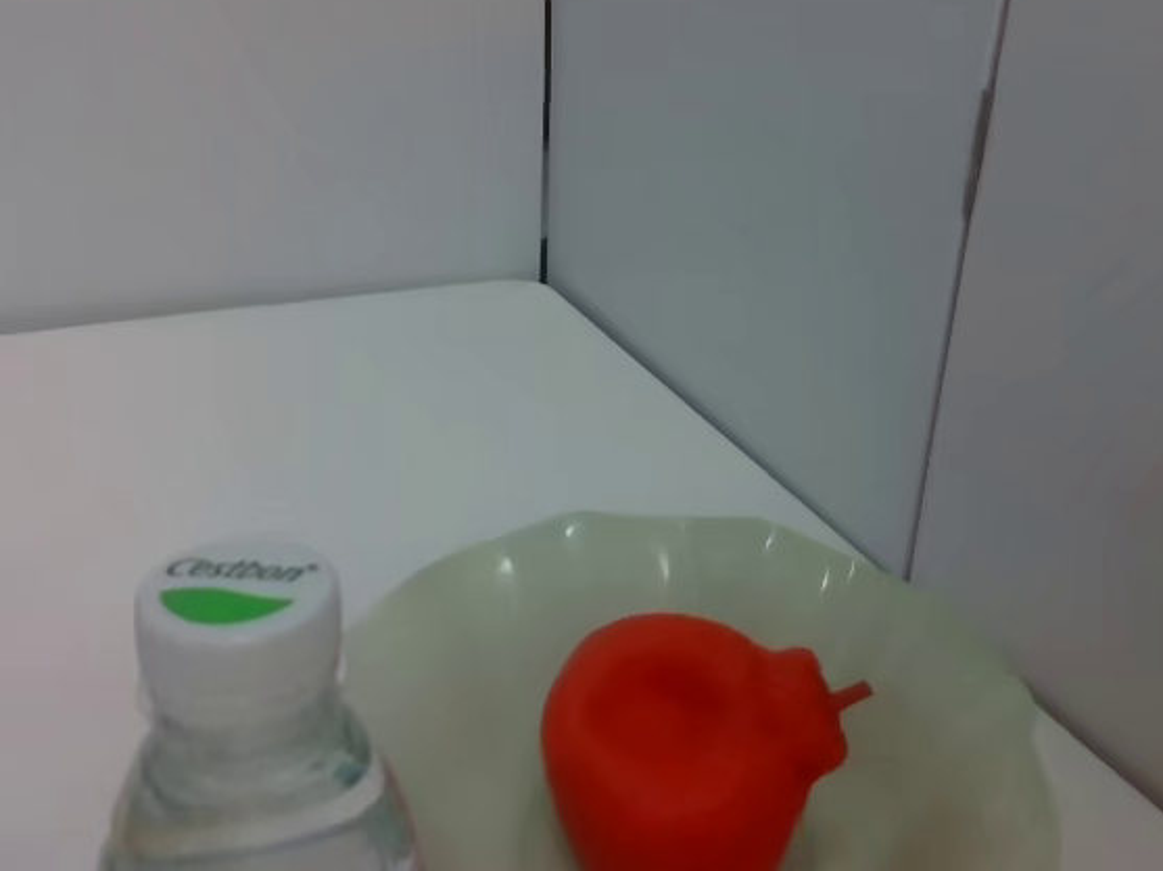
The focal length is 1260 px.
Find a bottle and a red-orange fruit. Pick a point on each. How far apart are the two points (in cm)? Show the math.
Bottle: at (241, 707), depth ≈ 20.2 cm
Red-orange fruit: at (692, 736), depth ≈ 37.0 cm
Difference across the image ≈ 9.0 cm
Depth difference = 37.0 − 20.2 = 16.8 cm
Straight-line distance = √(difference across the image² + depth difference²) = √(9.0² + 16.8²) = 19.1 cm
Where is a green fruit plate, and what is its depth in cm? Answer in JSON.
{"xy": [932, 654], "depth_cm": 41.9}
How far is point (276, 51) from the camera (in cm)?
72.3
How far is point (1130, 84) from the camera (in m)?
0.395
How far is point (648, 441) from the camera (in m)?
0.648
